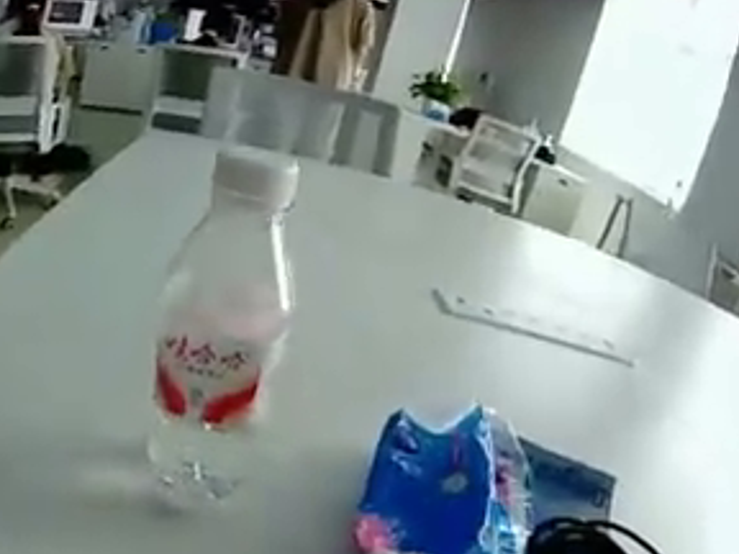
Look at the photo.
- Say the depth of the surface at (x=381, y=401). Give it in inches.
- Maybe 15.3 inches.
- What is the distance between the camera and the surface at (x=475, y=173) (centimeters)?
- 347.7 centimeters.
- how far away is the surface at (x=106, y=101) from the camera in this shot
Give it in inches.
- 173.3 inches, roughly.
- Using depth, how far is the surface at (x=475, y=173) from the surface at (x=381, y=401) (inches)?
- Around 128.4 inches.
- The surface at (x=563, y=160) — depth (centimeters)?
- 437.0 centimeters, roughly.
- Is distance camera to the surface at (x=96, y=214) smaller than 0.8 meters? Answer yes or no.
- Yes.
